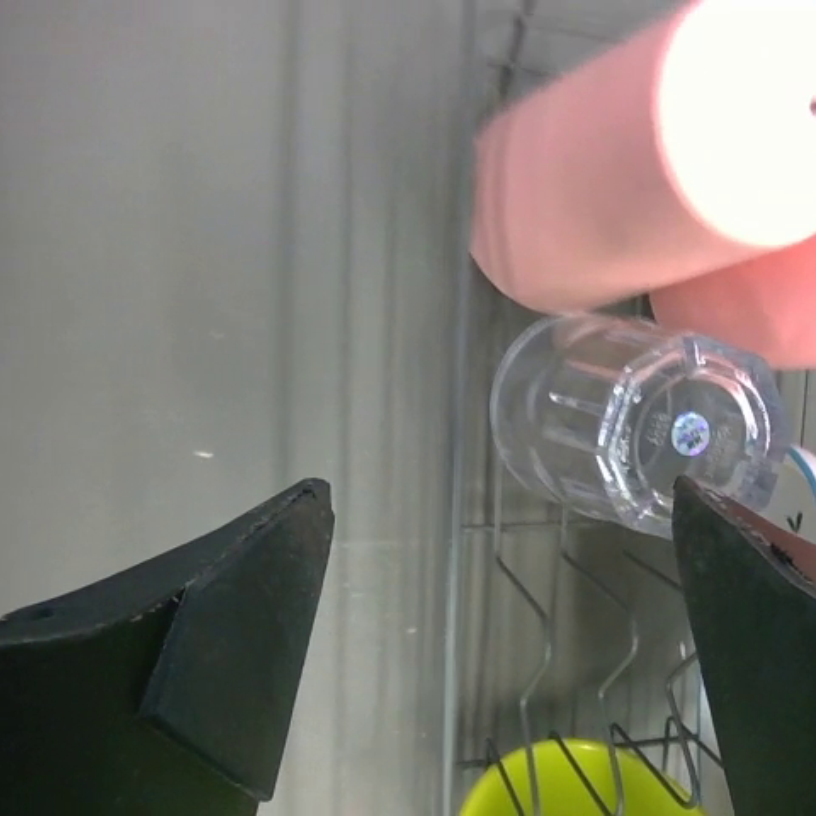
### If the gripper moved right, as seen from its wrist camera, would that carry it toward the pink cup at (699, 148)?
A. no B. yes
B. yes

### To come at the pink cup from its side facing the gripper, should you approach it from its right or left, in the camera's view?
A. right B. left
B. left

